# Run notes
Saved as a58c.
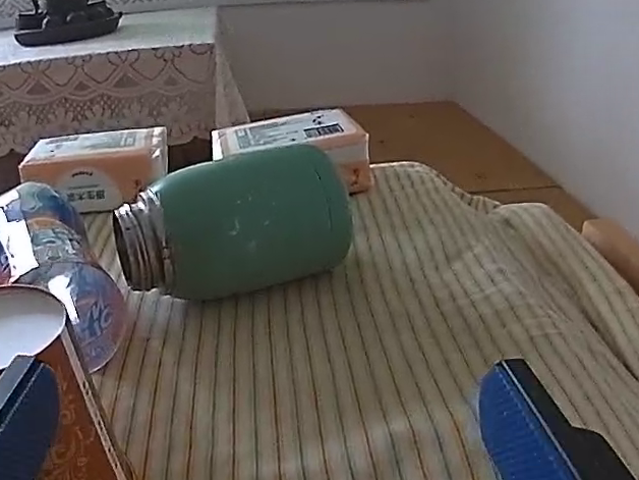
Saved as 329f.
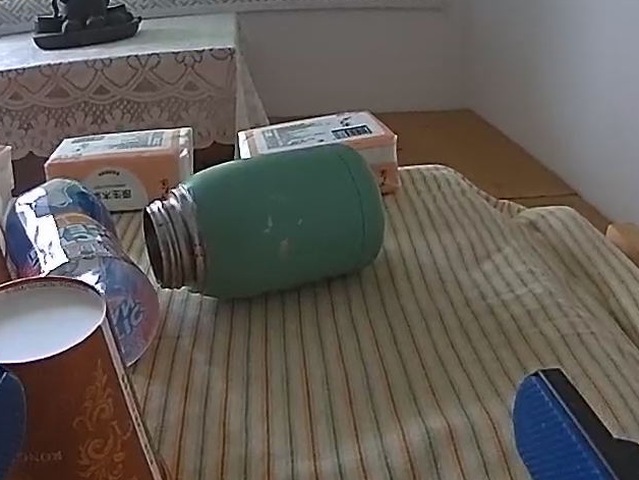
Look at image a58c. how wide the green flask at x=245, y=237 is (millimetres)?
74 mm

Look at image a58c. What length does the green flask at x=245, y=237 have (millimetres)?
128 mm

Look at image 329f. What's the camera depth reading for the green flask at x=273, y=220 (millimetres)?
320 mm

